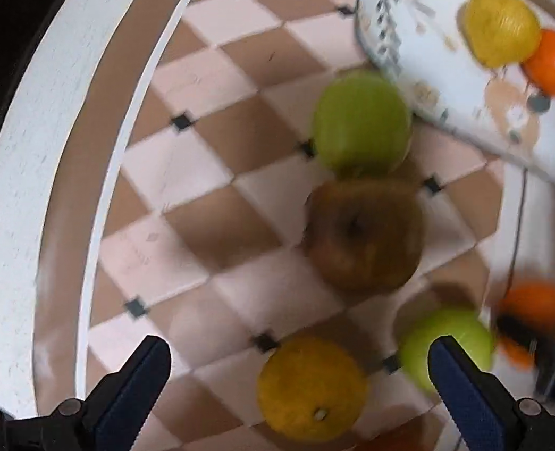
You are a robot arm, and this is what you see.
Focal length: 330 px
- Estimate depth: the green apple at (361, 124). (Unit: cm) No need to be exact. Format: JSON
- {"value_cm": 14}
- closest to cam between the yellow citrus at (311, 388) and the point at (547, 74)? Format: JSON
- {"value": "yellow citrus at (311, 388)"}
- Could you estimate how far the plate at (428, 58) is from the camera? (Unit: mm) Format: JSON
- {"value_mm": 192}
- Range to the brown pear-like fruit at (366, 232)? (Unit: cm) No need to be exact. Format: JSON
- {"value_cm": 13}
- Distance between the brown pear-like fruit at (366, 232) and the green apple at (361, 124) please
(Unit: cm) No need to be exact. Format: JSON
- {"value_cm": 5}
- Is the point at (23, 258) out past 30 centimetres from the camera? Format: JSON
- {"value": false}
